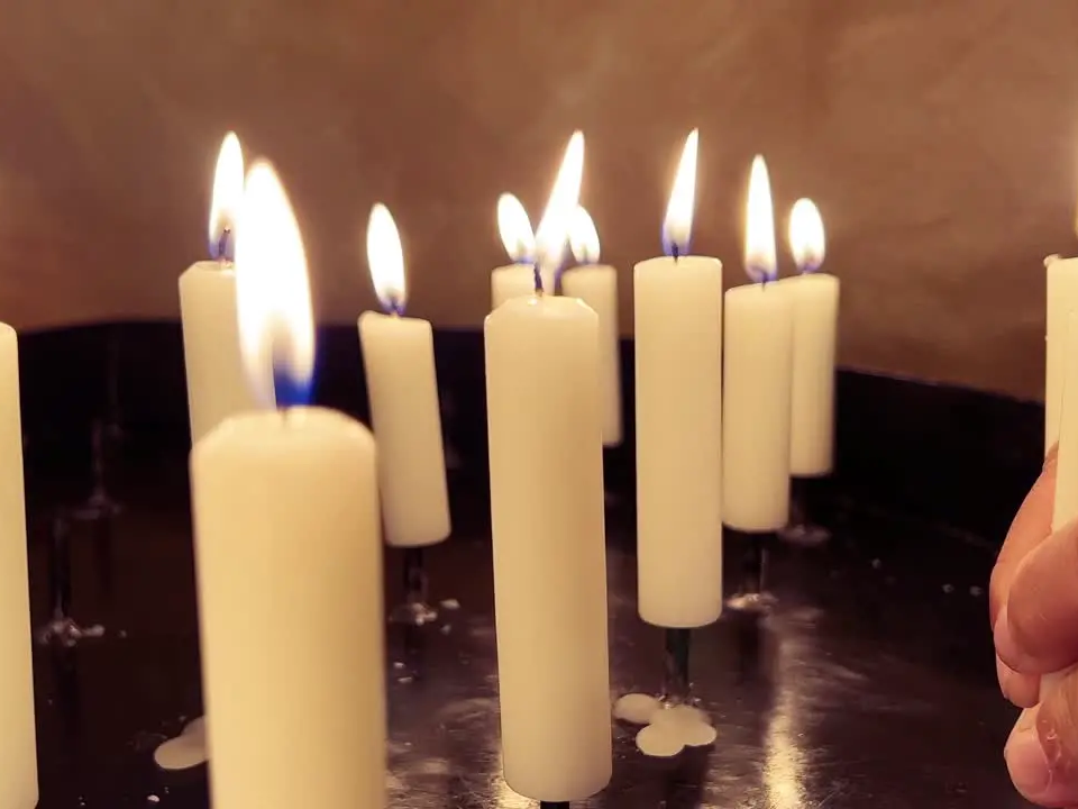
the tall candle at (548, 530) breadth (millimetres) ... 20
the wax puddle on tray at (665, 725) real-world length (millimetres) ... 23
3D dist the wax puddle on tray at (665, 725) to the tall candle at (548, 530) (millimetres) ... 87
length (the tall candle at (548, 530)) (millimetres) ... 118
